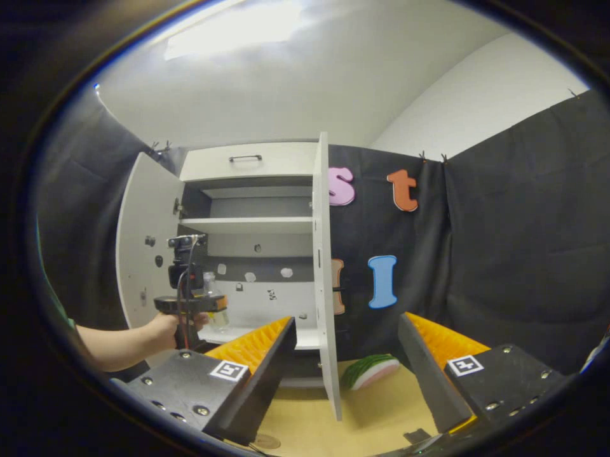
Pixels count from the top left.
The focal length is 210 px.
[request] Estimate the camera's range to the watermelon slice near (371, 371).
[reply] 595 mm
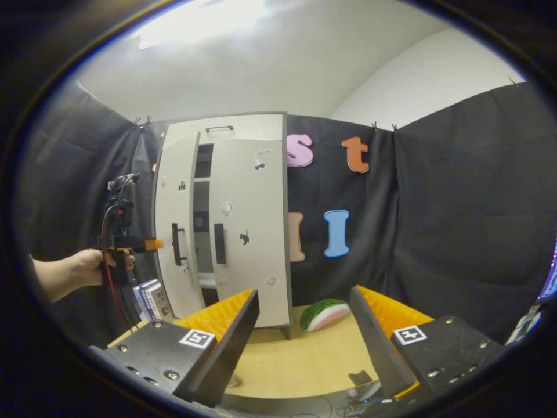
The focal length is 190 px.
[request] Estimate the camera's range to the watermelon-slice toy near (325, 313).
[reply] 736 mm
